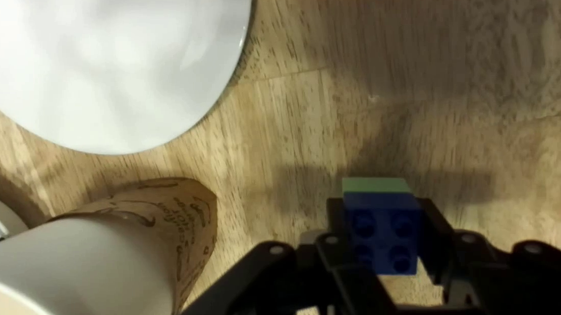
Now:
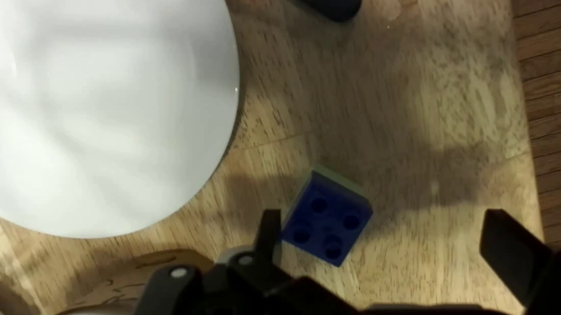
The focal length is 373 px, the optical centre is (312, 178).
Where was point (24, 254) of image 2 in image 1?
[41, 165]
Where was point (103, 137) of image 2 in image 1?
[115, 53]
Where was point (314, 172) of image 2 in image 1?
moved
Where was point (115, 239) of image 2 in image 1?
[124, 160]
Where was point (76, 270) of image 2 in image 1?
[87, 187]
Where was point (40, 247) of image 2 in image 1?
[55, 159]
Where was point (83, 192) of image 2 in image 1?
[94, 108]
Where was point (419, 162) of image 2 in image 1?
[438, 113]
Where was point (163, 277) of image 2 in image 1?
on the gripper
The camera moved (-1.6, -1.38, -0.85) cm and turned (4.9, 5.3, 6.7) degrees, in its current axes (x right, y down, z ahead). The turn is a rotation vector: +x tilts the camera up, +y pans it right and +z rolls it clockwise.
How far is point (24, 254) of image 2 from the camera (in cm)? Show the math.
In image 1: (41, 165)
Lens distortion: small
Corrected for the turn = (41, 165) rotated by (-4.9, -5.3, -6.7) degrees = (-15, 234)
Parallax in x = -15 − 24 = -39 px
Pixels from centre = -15 − 312 = -327 px
Depth = (focal length × move right − pixels from centre × move ahead) ÷ parallax = (373 × (-1.6) − (-327) × (-0.85)) ÷ (-39) = (-596.8 − 277.95) ÷ (-39) = -874.75 ÷ (-39) = 22.4 cm
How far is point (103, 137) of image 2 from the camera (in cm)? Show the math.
In image 1: (115, 53)
Lens distortion: small
Corrected for the turn = (115, 53) rotated by (-4.9, -5.3, -6.7) degrees = (62, 108)
Parallax in x = 62 − 103 = -41 px
Pixels from centre = 62 − 312 = -250 px
Depth = (focal length × move right − pixels from centre × move ahead) ÷ parallax = (373 × (-1.6) − (-250) × (-0.85)) ÷ (-41) = (-596.8 − 212.5) ÷ (-41) = -809.3 ÷ (-41) = 19.7 cm
